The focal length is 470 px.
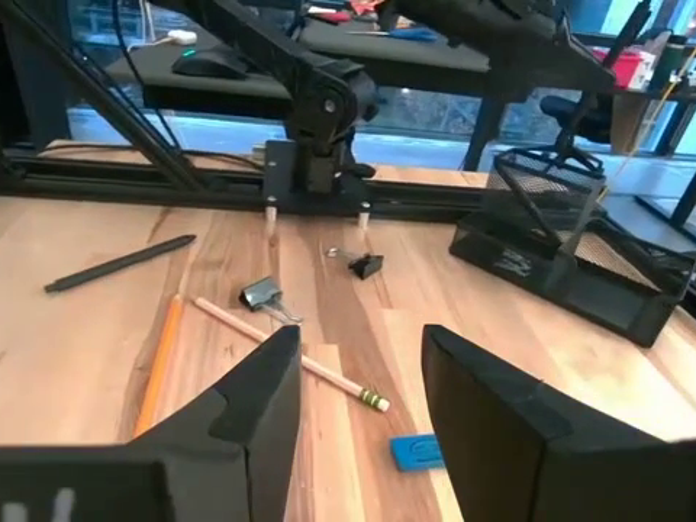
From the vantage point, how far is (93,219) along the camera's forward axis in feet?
1.542

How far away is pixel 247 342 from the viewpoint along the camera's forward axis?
0.355m

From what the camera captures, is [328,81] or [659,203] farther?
[659,203]

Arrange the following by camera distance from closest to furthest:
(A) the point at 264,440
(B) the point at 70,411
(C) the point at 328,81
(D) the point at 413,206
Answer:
1. (A) the point at 264,440
2. (B) the point at 70,411
3. (C) the point at 328,81
4. (D) the point at 413,206

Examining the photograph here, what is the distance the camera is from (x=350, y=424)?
305 mm

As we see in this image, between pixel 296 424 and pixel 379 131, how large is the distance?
3.472m

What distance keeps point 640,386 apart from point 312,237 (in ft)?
1.048

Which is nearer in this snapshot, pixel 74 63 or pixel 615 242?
pixel 74 63

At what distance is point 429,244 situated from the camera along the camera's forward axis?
0.524 meters

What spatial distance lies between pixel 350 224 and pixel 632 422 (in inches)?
12.64

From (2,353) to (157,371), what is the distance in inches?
4.28

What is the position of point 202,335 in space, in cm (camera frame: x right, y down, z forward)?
(-11.1, 5.7, 35.3)

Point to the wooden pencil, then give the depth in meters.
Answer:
[335,379], 0.332 meters

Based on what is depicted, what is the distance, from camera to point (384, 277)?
1.503ft

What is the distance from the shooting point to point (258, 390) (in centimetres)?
7.2

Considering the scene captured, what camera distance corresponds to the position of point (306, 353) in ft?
1.165

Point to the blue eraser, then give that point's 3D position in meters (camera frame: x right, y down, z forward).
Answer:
(418,453), at (0.042, 0.116, 0.288)

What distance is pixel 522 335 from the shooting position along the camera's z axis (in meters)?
0.411

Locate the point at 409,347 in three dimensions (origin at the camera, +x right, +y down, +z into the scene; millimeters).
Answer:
(48, 68, 377)
